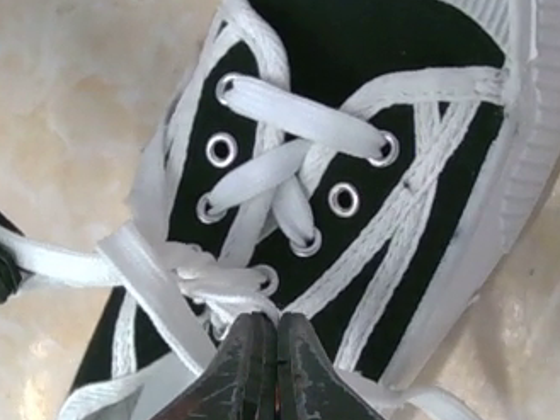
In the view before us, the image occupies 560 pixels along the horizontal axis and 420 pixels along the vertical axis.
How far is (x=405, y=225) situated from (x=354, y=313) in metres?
0.025

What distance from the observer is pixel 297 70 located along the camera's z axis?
18.6cm

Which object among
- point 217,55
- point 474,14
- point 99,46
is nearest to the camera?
point 474,14

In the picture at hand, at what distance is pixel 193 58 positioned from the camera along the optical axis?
0.255 m

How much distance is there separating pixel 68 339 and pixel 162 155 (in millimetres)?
140

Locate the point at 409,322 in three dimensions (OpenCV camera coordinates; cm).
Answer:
(3.2, 2.8, 18.0)

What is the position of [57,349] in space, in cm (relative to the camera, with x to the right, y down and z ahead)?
(-9.4, 5.9, 31.1)

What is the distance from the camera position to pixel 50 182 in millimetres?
301

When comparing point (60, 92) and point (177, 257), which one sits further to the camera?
point (60, 92)

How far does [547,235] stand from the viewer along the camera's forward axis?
198 mm

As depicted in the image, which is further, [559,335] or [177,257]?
[559,335]

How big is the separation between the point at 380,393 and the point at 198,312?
0.050 m

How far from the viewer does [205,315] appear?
18.1 centimetres

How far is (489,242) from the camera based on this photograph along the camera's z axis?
182 millimetres

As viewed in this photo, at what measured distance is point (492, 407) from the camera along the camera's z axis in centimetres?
21.1

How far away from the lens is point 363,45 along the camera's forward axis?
0.586 ft

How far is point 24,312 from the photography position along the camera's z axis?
319 millimetres

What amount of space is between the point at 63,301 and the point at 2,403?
70mm

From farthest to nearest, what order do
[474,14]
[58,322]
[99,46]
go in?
[58,322] > [99,46] > [474,14]

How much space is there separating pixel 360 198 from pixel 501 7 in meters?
0.054

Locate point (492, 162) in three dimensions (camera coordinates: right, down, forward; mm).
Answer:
(49, -11, 169)

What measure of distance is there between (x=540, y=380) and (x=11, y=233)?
0.477ft

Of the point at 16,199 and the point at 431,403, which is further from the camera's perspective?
the point at 16,199
